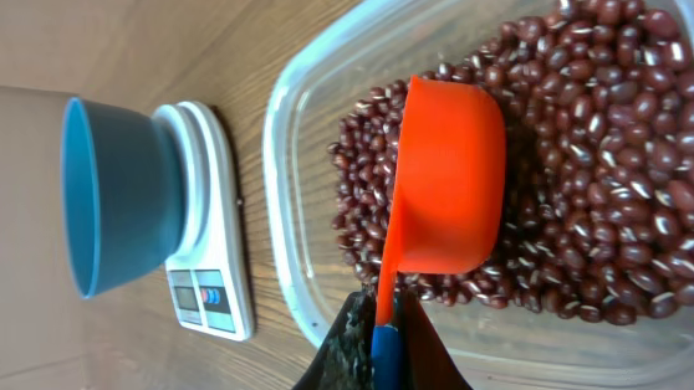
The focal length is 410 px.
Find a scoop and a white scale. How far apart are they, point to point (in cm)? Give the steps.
Scoop: at (452, 144), depth ≈ 10.8 cm
White scale: at (205, 267), depth ≈ 35.6 cm
Offset in the image plane ≈ 20.6 cm
Depth offset = 35.6 - 10.8 = 24.8 cm
Total distance = sqrt(offset in the image plane^2 + depth offset^2) = sqrt(20.6^2 + 24.8^2) = 32.2 cm
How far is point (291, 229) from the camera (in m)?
0.168
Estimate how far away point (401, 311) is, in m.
0.081
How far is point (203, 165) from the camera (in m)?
0.335
